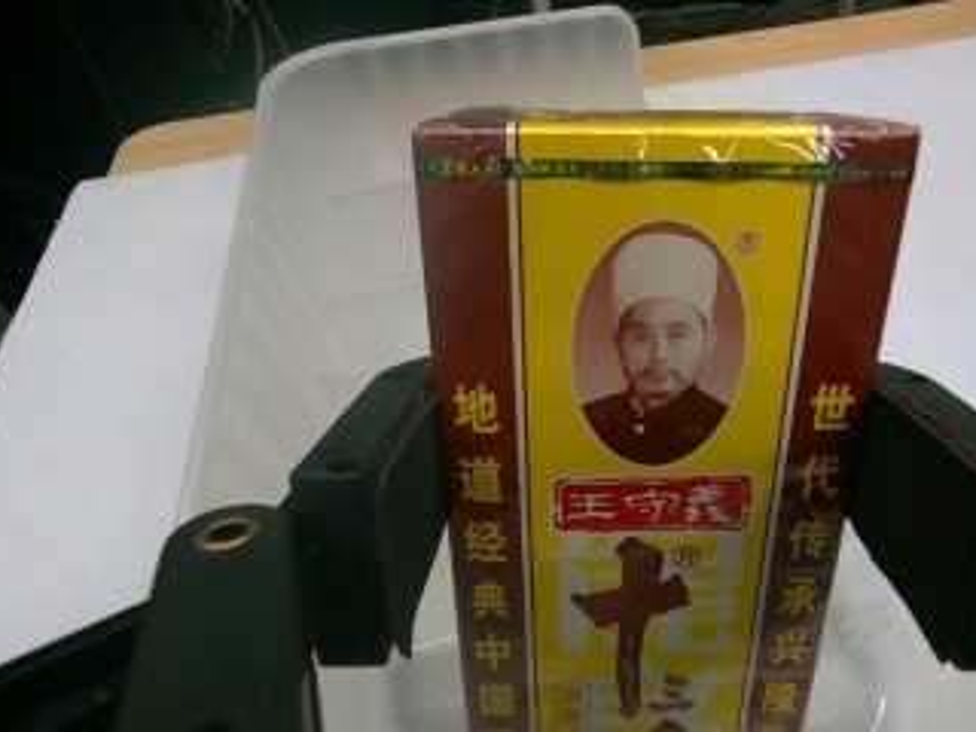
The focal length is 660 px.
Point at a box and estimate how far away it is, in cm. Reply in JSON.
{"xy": [660, 245], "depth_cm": 7.5}
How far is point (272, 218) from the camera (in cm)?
17.1
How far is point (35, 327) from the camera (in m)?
0.267
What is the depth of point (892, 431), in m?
0.081
